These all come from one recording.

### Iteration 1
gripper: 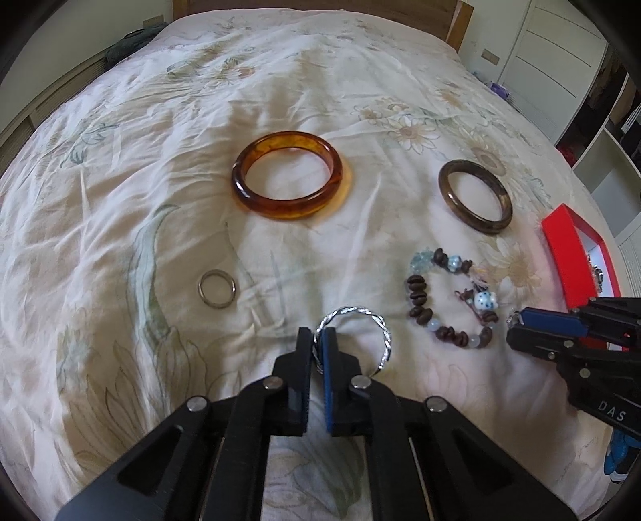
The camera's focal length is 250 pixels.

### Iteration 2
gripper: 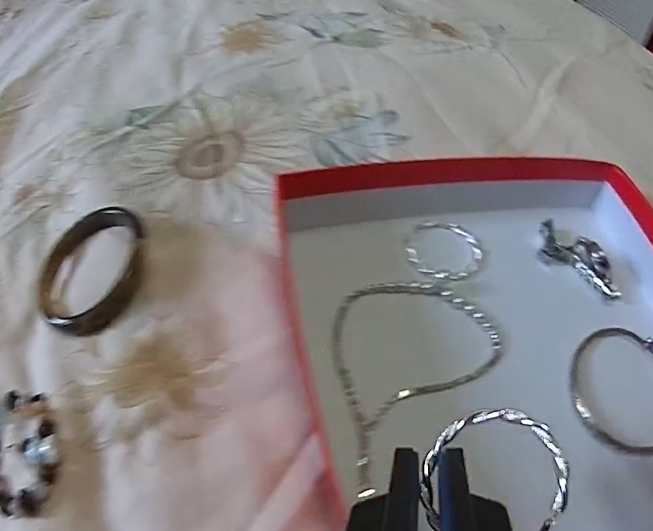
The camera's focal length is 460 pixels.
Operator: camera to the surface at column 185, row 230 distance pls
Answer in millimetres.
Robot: 258
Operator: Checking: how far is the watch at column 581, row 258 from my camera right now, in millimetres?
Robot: 231
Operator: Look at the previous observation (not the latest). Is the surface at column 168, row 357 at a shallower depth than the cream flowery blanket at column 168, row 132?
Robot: Yes.
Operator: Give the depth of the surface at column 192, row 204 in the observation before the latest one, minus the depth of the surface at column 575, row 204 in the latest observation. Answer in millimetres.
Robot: -135
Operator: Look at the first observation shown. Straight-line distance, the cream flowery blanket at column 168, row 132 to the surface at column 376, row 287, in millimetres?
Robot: 214
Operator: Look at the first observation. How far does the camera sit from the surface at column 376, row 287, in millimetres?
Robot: 134
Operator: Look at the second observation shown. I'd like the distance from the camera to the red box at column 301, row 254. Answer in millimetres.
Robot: 236
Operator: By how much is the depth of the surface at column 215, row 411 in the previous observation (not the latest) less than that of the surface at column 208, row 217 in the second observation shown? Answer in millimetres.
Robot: 199
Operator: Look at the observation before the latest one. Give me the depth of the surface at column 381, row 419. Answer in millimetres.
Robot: 63
